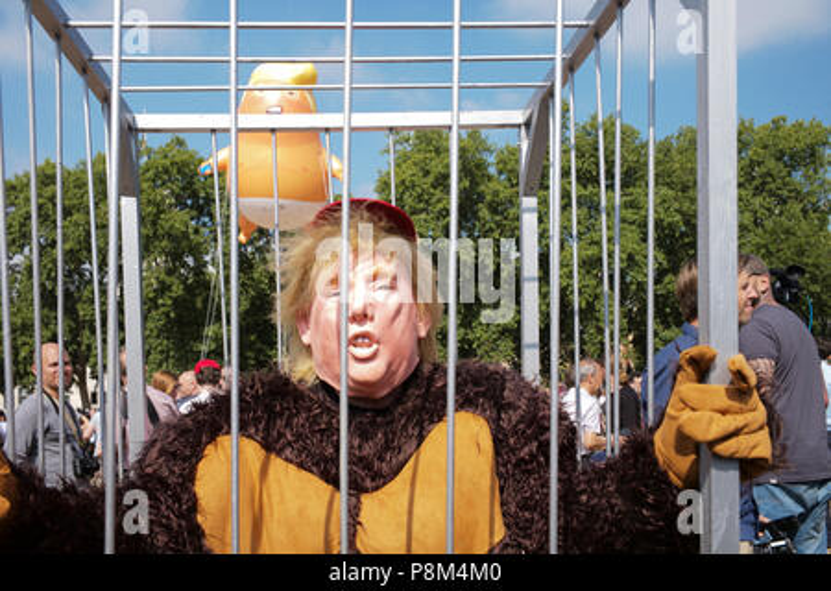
Edge to edge, how wide is the tan glove at 711,420 (m)?
Probably around 0.18 m.
Check which of the red cap on head at 377,209 and the tan glove at 711,420 is farther from the camera.
The farther one is the red cap on head.
Measure the straight-line distance from the red cap on head at 377,209 to the vertical cage bar at 60,241. Use m.
Around 0.73 m.
